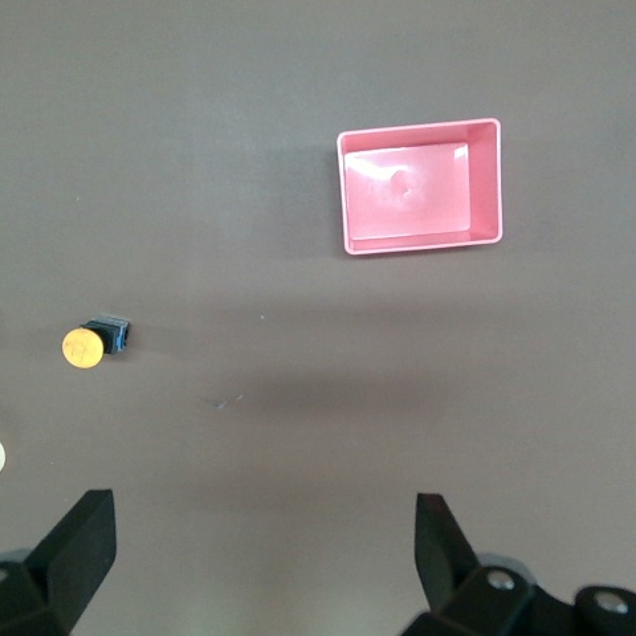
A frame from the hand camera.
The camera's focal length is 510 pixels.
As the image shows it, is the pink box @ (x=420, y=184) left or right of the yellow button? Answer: Right
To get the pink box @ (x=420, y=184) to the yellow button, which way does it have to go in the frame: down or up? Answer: Down
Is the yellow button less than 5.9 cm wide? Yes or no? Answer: Yes
